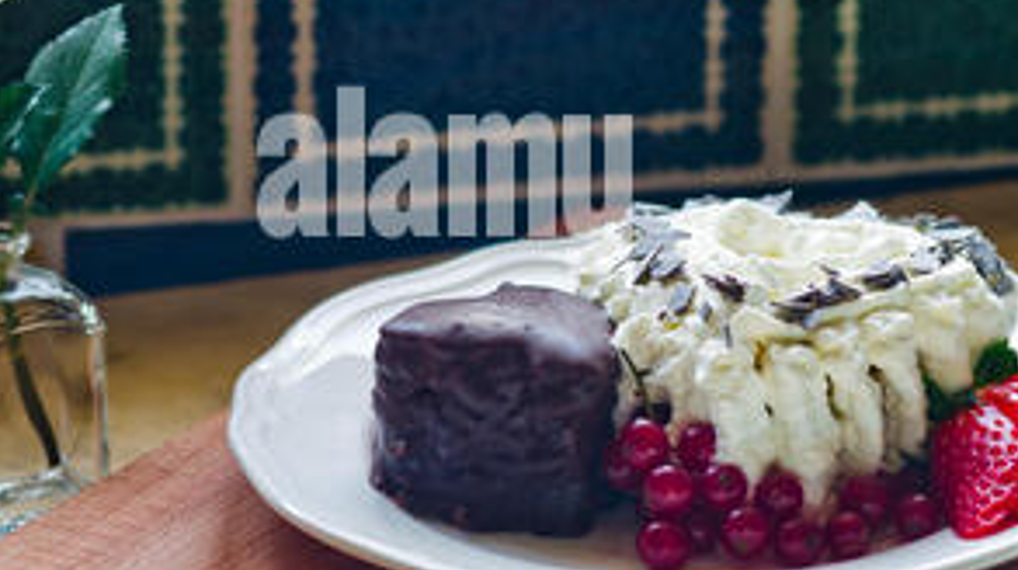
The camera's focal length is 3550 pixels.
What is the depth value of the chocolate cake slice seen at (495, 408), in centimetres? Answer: I'd estimate 94.6 centimetres.
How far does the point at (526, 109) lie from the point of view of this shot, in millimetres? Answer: The camera is 1254 millimetres from the point at (526, 109).
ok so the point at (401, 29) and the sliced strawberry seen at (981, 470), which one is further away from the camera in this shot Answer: The point at (401, 29) is farther.
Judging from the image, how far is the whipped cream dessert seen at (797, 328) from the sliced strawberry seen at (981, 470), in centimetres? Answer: About 6.2 centimetres, straight-line.
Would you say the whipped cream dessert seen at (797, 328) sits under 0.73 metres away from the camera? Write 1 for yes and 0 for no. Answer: 0
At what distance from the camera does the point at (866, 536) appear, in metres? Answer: 0.942 metres from the camera.
